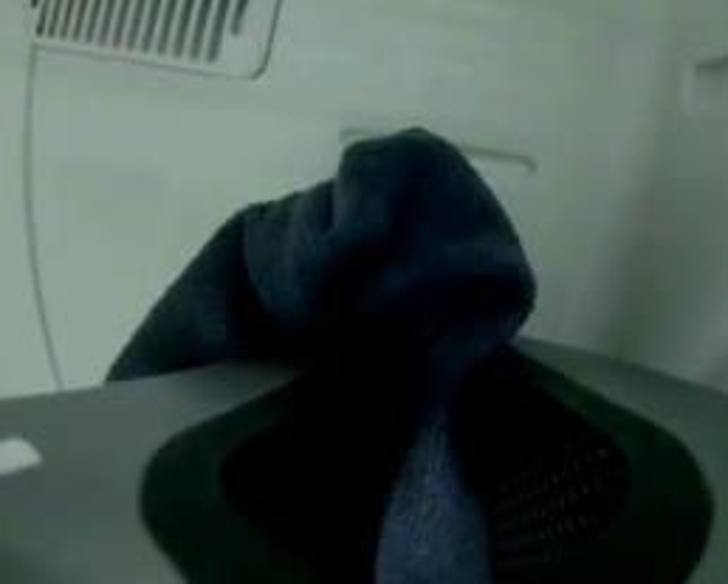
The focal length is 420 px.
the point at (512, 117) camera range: 4 inches
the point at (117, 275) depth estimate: 6 inches
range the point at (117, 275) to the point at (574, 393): 5 inches
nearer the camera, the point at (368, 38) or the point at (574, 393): The point at (574, 393)
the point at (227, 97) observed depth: 5 inches
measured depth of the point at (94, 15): 4 inches
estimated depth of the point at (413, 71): 4 inches
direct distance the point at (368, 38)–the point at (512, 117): 2 inches
